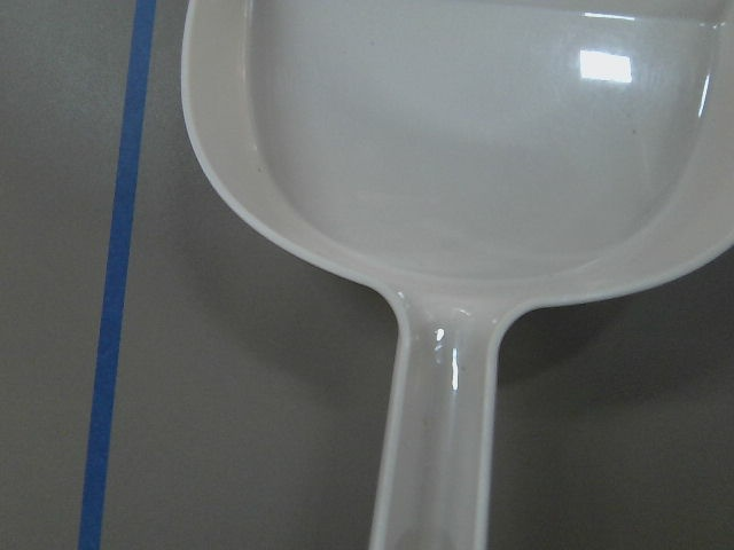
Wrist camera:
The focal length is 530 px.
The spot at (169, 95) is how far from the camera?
The spot at (169, 95) sits about 247 millimetres away.
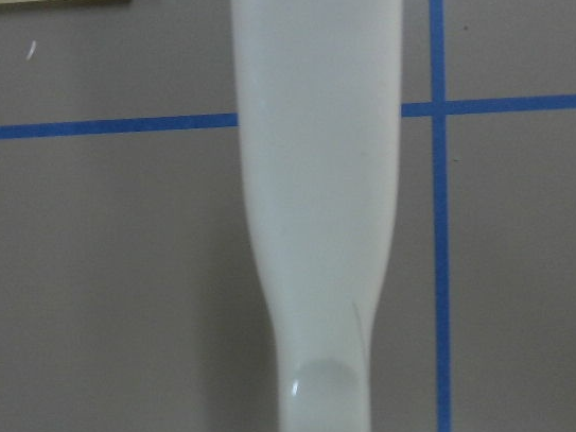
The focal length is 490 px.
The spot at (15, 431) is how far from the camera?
The spot at (15, 431) sits about 373 millimetres away.
